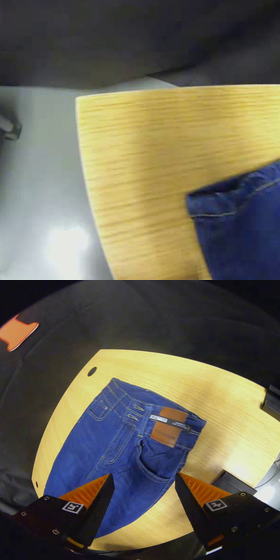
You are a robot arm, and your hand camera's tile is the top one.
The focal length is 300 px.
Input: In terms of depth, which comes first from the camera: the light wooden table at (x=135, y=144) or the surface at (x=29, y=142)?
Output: light wooden table at (x=135, y=144)
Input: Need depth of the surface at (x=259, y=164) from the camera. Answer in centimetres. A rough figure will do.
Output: 18
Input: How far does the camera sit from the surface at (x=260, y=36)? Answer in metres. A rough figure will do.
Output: 0.75
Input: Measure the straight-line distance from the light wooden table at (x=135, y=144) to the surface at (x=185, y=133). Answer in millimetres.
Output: 31
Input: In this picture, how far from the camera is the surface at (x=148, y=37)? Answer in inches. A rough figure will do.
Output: 27
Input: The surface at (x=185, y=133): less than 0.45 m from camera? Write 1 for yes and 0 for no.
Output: 1
